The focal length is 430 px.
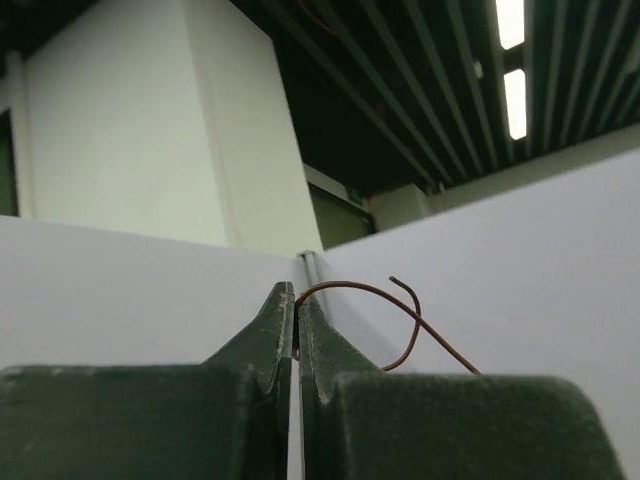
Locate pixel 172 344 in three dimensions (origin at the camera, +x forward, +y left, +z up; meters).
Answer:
(0.471, 0.165, -0.116)

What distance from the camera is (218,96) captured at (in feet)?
3.783

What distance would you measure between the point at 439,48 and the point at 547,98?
94.3 cm

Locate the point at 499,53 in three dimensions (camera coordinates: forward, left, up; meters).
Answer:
(2.007, -0.817, 0.852)

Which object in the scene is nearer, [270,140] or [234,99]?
[234,99]

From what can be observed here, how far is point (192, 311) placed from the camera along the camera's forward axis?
51.1 centimetres

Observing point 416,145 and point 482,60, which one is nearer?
point 482,60

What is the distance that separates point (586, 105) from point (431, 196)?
1221 mm

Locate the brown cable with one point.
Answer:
(405,307)

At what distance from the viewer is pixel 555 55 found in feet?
6.998

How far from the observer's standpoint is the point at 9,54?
55.32 inches

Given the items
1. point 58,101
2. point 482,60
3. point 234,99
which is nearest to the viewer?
point 234,99

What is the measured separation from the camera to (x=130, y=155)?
1.162m

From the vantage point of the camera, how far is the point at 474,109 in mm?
2482

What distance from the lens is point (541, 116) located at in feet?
8.887

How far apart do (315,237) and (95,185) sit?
0.686 meters

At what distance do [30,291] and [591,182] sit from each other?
0.710 m

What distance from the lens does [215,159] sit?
3.483ft
